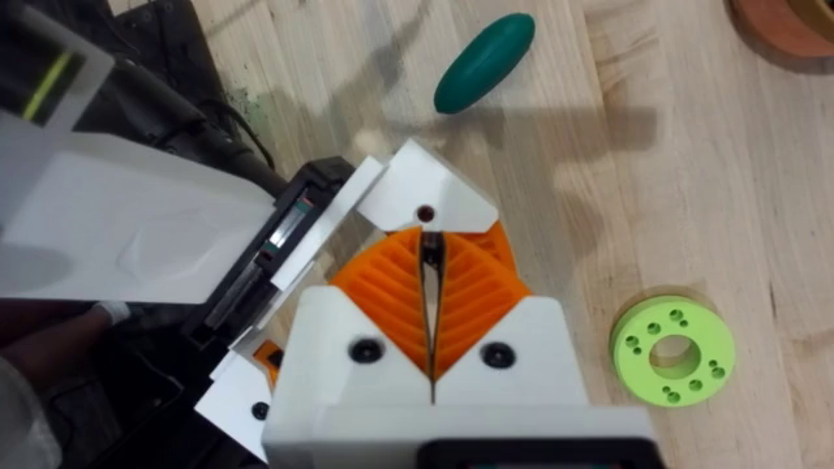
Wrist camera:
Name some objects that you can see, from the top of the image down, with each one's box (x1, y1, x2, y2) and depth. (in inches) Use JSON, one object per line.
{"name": "dark green oval object", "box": [434, 13, 536, 115], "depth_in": 12.9}
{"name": "lime green ring", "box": [610, 296, 735, 406], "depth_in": 14.7}

